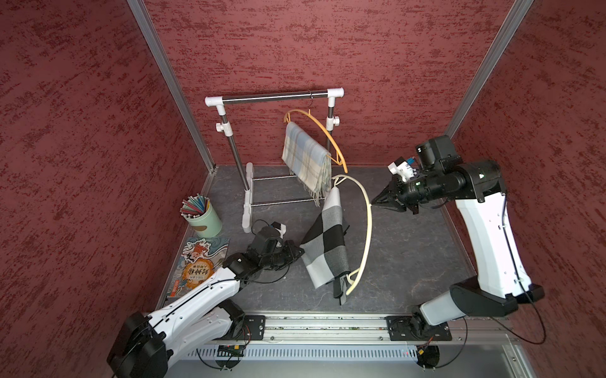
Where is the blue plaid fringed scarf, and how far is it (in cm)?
(304, 157), 92.0 cm
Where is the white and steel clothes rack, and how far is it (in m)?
(245, 174), 1.153 m
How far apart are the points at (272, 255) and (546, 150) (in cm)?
84.4
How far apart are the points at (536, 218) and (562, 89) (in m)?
0.366
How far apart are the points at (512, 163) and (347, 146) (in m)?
0.649
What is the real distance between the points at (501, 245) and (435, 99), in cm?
77.7
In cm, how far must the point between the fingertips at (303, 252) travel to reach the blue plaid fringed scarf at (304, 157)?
36.8
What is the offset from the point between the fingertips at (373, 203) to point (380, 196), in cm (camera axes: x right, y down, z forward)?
1.3, -2.0, -2.0
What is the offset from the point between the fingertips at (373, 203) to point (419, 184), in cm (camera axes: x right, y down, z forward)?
7.1, -4.9, -11.5
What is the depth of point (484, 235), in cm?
40.8
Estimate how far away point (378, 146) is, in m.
1.175
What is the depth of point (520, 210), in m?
0.734
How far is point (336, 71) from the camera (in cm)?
87.6
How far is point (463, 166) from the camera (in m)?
0.405
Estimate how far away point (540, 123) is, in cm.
67.2
